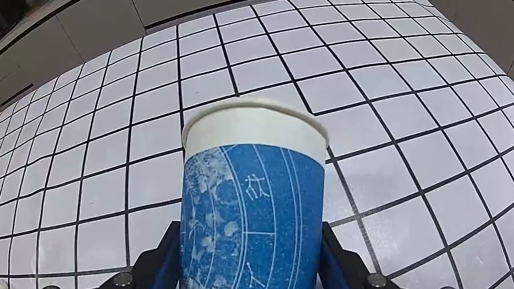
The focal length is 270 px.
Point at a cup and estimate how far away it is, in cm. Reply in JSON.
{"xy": [253, 175], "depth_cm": 9.2}
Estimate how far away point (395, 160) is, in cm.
15.3
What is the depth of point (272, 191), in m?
0.091
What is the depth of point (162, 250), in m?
0.093
